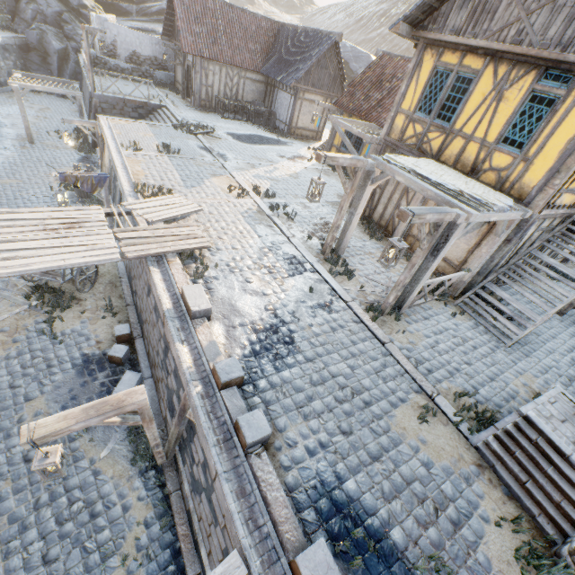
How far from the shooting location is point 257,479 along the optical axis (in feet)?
12.7

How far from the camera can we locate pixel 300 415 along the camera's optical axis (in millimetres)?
4879

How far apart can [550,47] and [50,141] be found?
78.8 ft

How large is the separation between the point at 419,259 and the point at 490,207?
7.07ft

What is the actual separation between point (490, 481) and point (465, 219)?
15.7ft

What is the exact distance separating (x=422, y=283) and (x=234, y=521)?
6.16 m

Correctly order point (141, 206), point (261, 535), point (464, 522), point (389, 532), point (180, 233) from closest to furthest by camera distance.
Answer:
point (261, 535), point (389, 532), point (464, 522), point (180, 233), point (141, 206)

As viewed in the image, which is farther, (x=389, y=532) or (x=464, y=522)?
(x=464, y=522)

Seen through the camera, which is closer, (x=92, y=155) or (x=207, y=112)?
(x=92, y=155)

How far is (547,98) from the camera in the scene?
691 centimetres

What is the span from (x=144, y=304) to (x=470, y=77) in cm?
1134

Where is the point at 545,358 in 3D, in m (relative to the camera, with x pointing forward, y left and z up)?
(7.89, -7.09, -1.94)

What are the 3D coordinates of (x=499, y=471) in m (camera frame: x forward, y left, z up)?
(4.89, -3.60, -3.12)

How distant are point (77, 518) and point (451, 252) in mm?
11657

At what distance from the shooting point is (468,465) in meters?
4.94

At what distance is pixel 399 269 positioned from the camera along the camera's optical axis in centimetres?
968

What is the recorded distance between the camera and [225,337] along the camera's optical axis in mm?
5730

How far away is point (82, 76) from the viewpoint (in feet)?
81.4

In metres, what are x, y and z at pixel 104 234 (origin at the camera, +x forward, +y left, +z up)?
(6.82, 4.34, 1.27)

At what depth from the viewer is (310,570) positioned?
3133 millimetres

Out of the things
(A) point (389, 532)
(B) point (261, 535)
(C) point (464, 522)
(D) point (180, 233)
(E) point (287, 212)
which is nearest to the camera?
(B) point (261, 535)

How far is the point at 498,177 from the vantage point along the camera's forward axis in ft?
26.2
